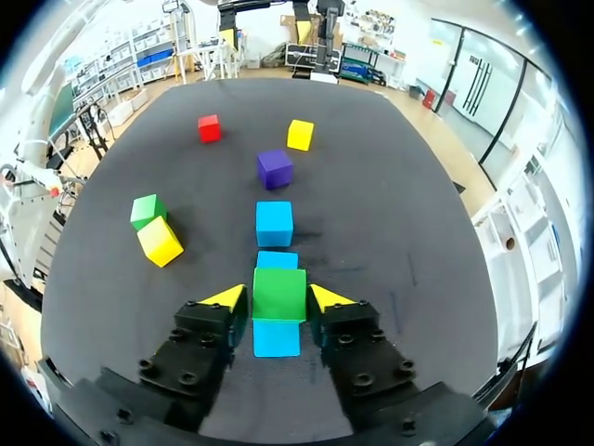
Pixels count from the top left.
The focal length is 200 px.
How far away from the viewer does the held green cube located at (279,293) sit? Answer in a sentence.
The depth at the held green cube located at (279,293) is 10.5 centimetres.
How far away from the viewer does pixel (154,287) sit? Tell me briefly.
The depth at pixel (154,287) is 14.6 centimetres.
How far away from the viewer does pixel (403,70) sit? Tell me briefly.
The depth at pixel (403,70) is 291.4 centimetres.
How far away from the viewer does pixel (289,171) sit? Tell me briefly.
The depth at pixel (289,171) is 20.9 centimetres.
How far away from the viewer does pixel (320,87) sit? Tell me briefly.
The depth at pixel (320,87) is 42.6 centimetres.
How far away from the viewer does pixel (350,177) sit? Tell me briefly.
The depth at pixel (350,177) is 23.9 centimetres.
